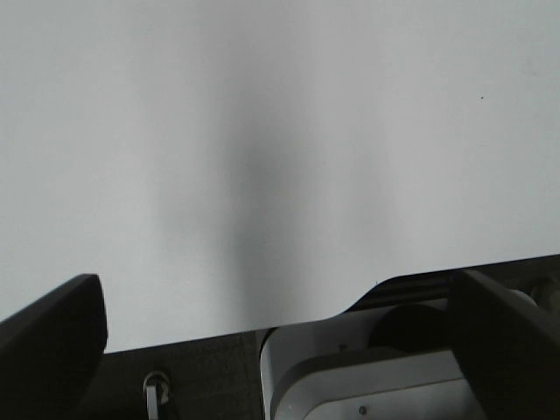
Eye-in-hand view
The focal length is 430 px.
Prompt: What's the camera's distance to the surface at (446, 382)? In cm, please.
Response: 51.3 centimeters

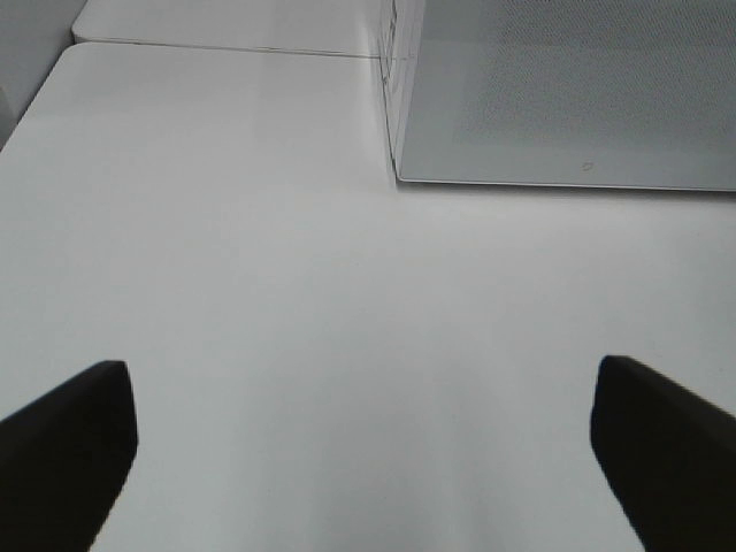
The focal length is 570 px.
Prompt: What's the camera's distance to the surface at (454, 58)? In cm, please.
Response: 41.7 centimeters

